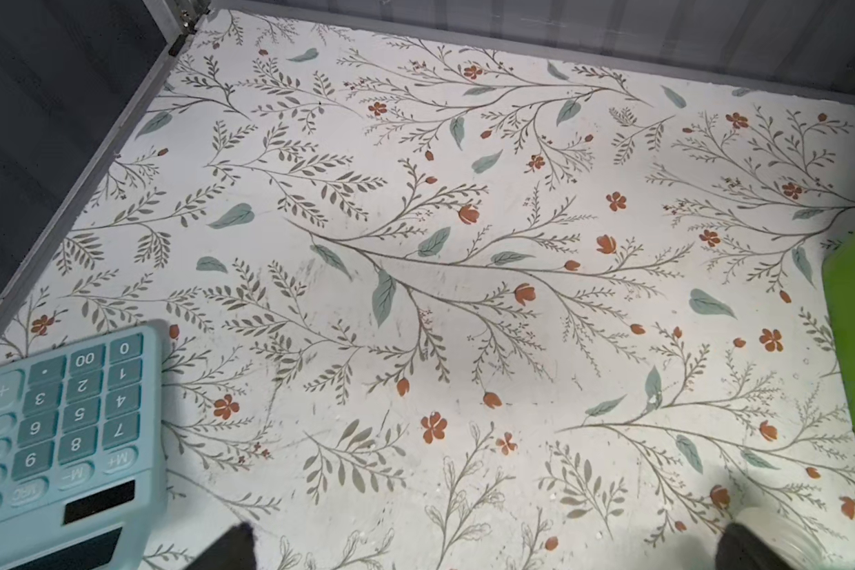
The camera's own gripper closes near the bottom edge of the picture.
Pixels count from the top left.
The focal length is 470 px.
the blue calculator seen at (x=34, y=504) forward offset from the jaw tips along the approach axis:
0.107 meters
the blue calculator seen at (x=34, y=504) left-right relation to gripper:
left
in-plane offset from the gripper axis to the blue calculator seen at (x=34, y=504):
0.227 meters to the left, then 0.111 meters down
